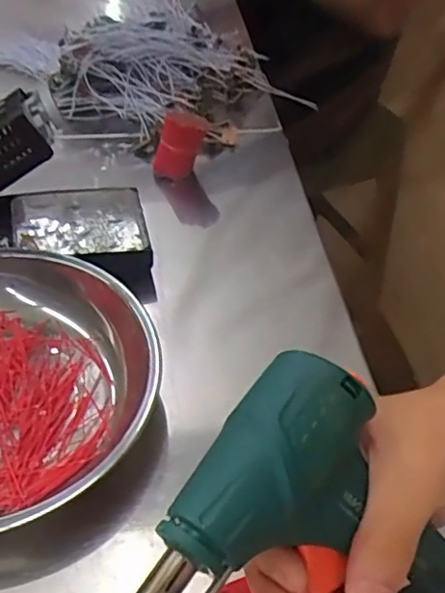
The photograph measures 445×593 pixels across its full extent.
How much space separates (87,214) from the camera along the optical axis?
45.8cm

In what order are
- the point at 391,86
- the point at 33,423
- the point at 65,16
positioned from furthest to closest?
the point at 391,86 → the point at 65,16 → the point at 33,423

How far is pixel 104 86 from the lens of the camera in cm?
59.0

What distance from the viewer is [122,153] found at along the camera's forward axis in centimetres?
54.6

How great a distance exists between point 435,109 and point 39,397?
97.4cm

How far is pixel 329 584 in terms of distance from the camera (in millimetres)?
235

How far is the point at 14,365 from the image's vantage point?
0.360 m

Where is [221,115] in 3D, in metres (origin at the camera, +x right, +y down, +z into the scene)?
(-0.002, -0.172, 0.605)

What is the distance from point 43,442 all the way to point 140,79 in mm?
379

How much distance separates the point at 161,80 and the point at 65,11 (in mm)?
303

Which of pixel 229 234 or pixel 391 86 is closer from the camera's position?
pixel 229 234

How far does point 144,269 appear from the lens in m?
0.422

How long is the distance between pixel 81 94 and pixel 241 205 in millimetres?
184

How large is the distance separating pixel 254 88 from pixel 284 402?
0.472m

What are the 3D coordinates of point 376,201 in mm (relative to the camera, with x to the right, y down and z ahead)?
(279, -171, 1162)

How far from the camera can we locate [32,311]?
39.3 cm

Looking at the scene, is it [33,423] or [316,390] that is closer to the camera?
[316,390]

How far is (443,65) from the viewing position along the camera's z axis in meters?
1.067

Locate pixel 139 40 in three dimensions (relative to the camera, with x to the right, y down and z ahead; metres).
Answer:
(-0.074, -0.225, 0.560)

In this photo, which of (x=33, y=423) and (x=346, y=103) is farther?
(x=346, y=103)

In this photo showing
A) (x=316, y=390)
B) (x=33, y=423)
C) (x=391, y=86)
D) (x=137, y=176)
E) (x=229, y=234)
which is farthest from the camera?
(x=391, y=86)

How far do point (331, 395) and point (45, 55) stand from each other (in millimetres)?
538

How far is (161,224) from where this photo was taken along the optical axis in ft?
2.028
